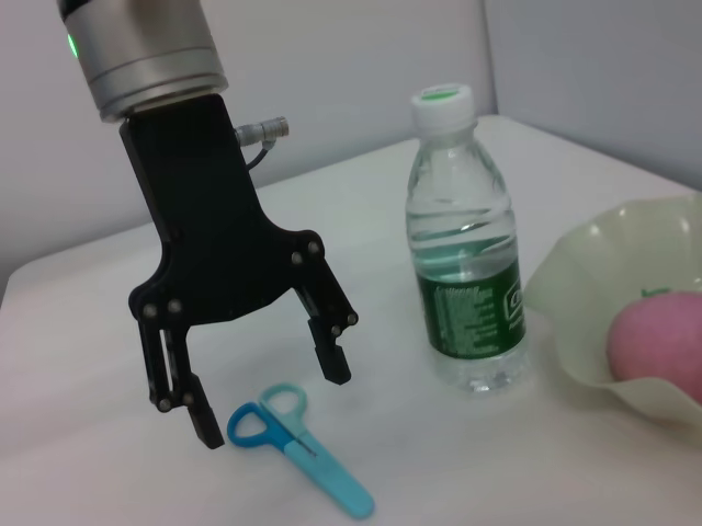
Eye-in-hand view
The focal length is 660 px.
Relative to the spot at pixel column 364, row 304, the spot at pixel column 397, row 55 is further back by twenty-seven centimetres.
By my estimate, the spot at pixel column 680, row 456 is thirty-three centimetres from the camera.
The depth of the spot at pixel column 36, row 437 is forty-five centimetres.
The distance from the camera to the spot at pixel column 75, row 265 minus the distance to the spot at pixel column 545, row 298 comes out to thirty-one centimetres.
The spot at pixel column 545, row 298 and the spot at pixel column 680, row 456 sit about eleven centimetres from each other.
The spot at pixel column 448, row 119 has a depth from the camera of thirty-two centimetres.
